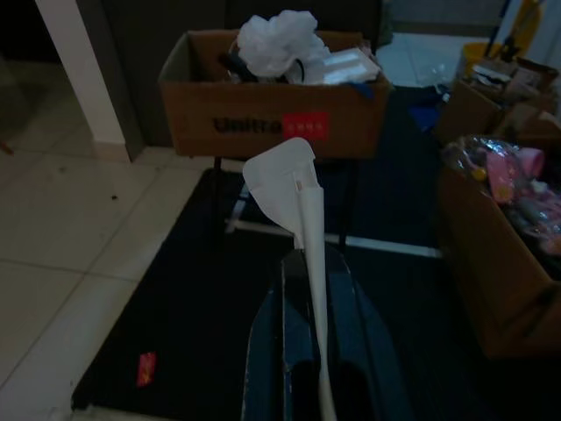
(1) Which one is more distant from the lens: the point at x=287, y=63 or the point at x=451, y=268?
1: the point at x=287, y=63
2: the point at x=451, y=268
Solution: 2
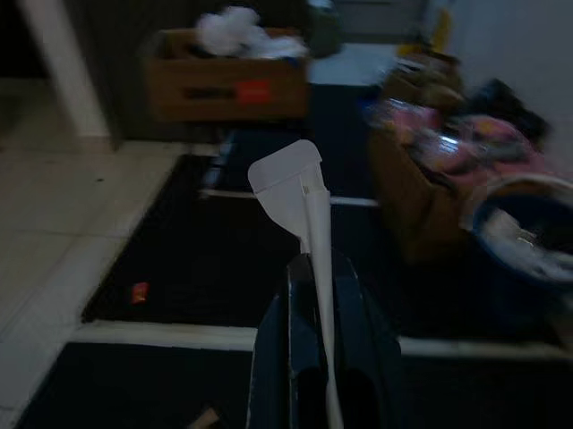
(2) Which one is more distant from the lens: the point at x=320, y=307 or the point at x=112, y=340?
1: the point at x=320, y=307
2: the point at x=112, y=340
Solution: 2
